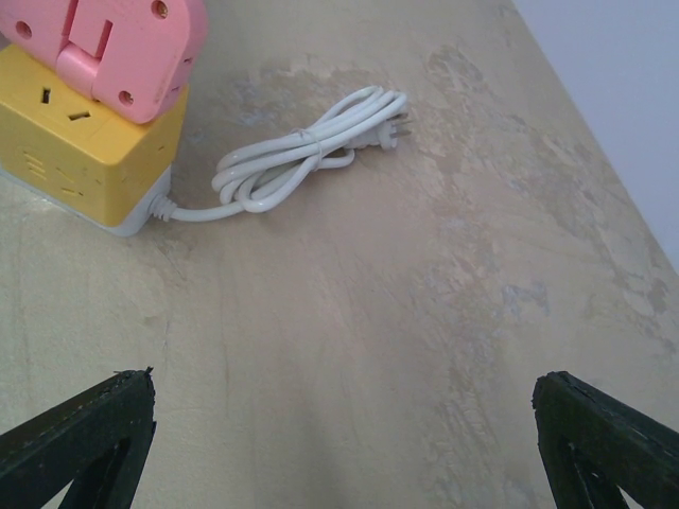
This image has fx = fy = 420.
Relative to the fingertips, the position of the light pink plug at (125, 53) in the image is higher.
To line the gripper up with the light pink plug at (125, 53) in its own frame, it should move 7.9 cm left and 7.1 cm up.
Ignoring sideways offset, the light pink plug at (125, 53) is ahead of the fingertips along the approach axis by 9.3 cm.
